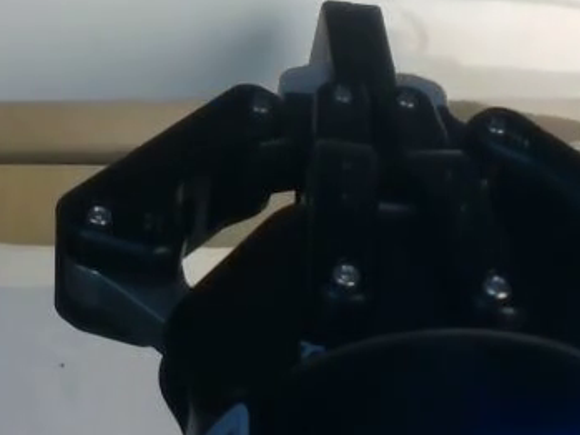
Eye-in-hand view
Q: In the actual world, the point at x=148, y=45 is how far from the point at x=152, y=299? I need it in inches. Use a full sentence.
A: The direct distance between the point at x=148, y=45 and the point at x=152, y=299 works out to 5.4 in.
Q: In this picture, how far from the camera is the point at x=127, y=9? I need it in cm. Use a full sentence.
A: From the viewpoint of this photo, the point at x=127, y=9 is 27.0 cm away.
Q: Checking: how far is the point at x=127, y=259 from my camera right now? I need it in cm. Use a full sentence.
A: The camera is separated from the point at x=127, y=259 by 15.4 cm.
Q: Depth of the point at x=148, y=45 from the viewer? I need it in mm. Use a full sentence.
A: The camera is separated from the point at x=148, y=45 by 277 mm.
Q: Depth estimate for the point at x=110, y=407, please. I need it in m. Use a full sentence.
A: The point at x=110, y=407 lies at roughly 0.630 m from the camera.
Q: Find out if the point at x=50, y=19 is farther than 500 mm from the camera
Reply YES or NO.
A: NO.
